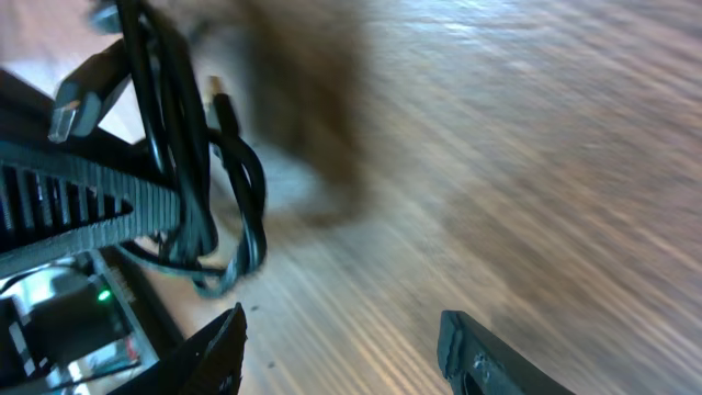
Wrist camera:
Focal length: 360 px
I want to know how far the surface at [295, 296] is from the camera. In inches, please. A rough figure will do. 7 inches
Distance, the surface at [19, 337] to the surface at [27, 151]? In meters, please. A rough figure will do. 0.29 meters
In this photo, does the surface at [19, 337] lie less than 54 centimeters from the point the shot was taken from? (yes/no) yes
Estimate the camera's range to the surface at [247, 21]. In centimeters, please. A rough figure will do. 14 centimeters
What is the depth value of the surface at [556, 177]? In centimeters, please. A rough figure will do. 8 centimeters
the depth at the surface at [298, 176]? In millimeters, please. 147 millimeters
